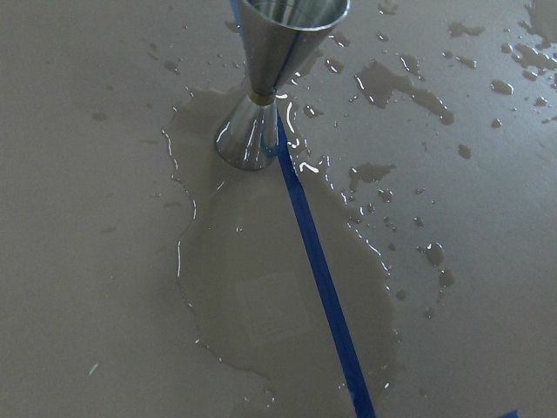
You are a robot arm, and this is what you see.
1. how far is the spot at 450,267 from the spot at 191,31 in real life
Roughly 24.1 cm
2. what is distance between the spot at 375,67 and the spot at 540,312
Roughly 21.1 cm
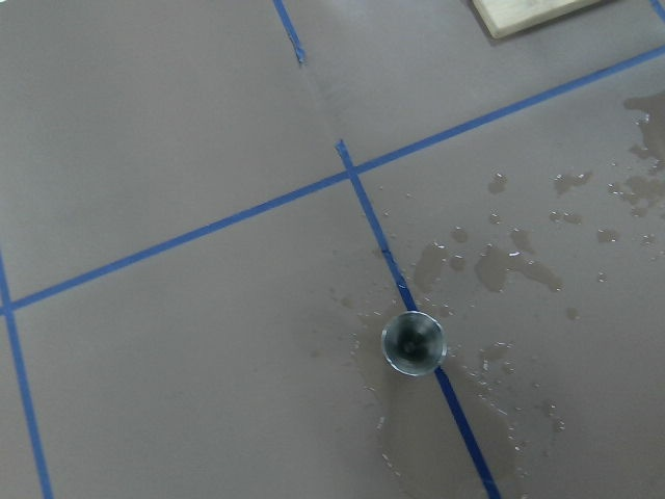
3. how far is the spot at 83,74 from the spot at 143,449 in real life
Roughly 44.0 cm
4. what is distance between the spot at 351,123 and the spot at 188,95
Roughly 19.6 cm
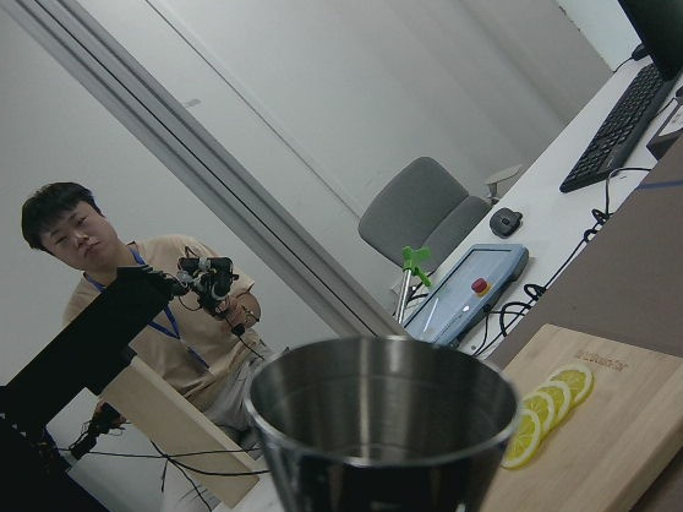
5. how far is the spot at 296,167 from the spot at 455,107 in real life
Roughly 85.4 cm
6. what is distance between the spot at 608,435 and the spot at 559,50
Roughly 221.5 cm
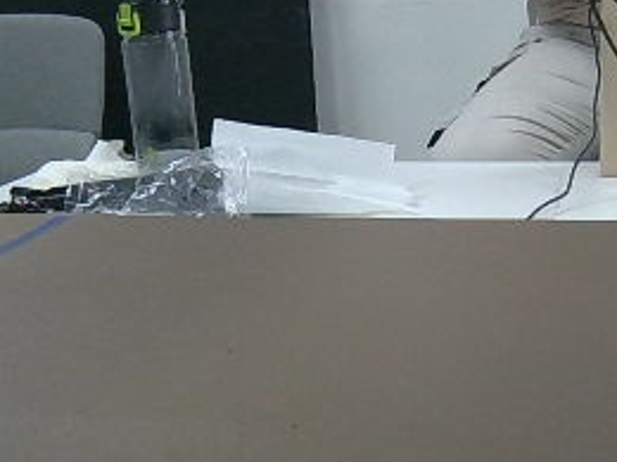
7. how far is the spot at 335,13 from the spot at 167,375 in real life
Roughly 218.4 cm
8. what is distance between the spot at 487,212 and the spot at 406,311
Roughly 62.7 cm
